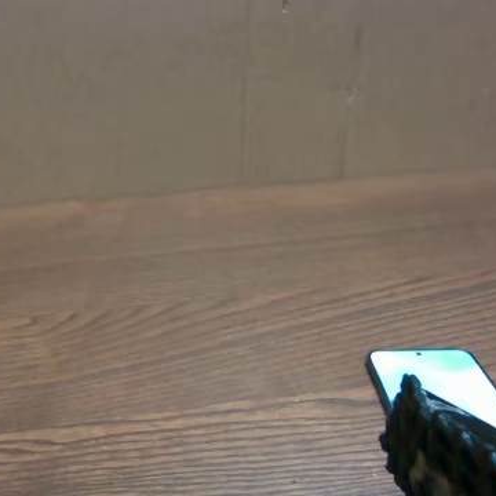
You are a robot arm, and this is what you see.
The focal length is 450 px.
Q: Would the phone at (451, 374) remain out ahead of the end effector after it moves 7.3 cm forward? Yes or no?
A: Yes
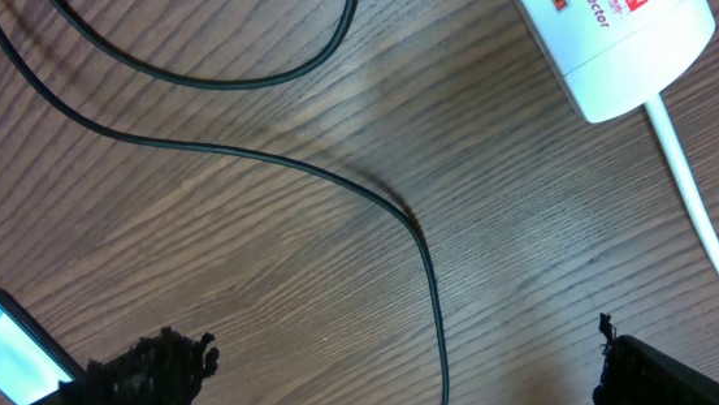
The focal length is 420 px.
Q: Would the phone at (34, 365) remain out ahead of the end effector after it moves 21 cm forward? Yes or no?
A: No
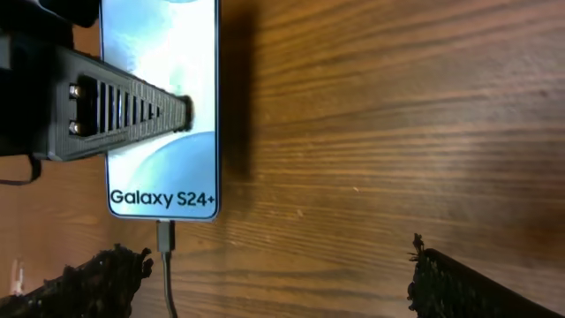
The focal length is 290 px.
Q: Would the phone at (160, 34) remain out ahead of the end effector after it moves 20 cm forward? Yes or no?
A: No
